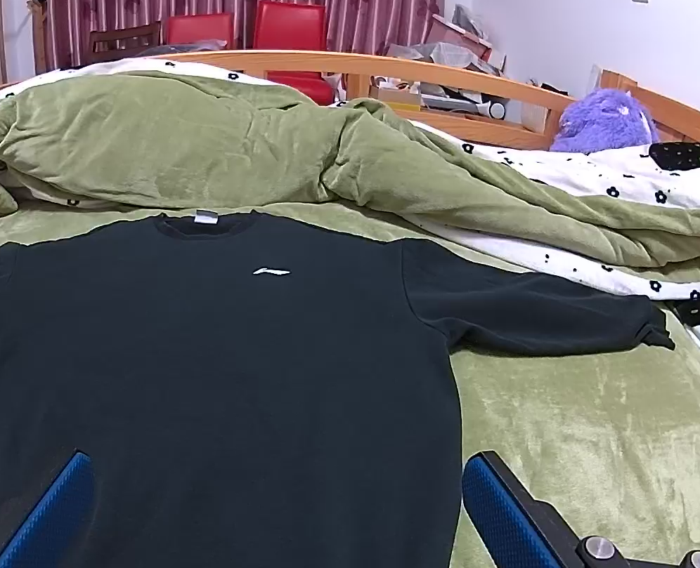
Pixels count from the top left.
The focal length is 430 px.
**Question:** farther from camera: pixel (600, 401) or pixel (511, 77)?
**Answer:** pixel (511, 77)

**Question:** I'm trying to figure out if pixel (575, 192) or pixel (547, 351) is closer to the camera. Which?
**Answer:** pixel (547, 351)

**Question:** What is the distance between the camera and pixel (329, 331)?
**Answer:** 46.1 cm

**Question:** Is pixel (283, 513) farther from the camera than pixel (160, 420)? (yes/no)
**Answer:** no

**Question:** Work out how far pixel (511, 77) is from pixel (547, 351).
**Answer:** 191.0 cm

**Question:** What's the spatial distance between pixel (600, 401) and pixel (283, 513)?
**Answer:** 37.2 cm

